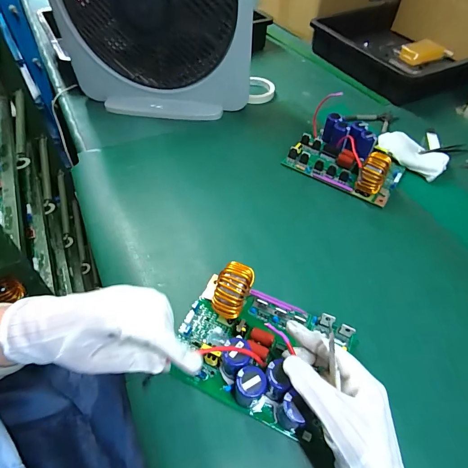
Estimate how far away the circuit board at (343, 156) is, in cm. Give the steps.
Edge pixels: (302, 133), (400, 179)
True size ≈ 19.5 cm
Apparent size = √((400 − 302)² + (179 − 133)²) = 108 px
Focal length ≈ 320 px
Distance from the camera = focal length × true size / apparent size = 320 × 19.5 / 108 = 57.8 cm
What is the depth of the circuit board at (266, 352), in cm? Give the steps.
Edge pixels: (214, 274), (344, 350)
True size ≈ 16.9 cm
Apparent size = √((344 − 214)² + (350 − 274)²) = 151 px
Distance from the camera = focal length × true size / apparent size = 320 × 16.9 / 151 = 35.8 cm
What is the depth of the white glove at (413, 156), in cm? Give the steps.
Edge pixels: (378, 136), (445, 170)
True size ≈ 14.4 cm
Apparent size = √((445 − 378)² + (170 − 136)²) = 75 px
Distance from the camera = focal length × true size / apparent size = 320 × 14.4 / 75 = 61.4 cm
